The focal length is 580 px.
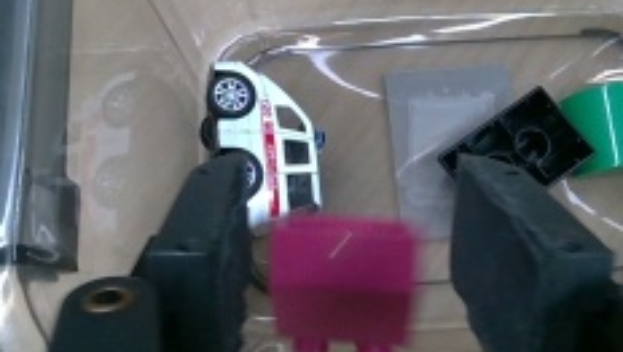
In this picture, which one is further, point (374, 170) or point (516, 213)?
point (374, 170)

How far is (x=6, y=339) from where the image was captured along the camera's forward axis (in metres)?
0.094

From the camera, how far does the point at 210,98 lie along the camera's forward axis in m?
0.195

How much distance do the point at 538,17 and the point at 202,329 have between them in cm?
22.5

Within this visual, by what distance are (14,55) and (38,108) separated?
0.011 m

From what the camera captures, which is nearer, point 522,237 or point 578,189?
point 522,237

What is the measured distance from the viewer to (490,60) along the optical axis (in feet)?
0.809

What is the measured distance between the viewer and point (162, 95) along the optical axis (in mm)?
204

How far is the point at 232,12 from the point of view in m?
0.254

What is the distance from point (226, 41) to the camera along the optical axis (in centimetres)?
25.0

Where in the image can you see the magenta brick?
(342,280)

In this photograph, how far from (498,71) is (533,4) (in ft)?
0.122

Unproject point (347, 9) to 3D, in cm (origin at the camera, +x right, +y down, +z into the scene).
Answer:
(1.6, -7.3, 25.4)

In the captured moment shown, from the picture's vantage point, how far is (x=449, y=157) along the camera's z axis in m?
0.231

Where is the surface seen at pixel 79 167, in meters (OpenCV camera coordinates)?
(-0.051, -0.002, 0.127)

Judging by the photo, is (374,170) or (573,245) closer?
(573,245)

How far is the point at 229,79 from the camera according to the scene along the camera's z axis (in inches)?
7.77

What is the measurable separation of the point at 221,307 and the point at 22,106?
62 mm
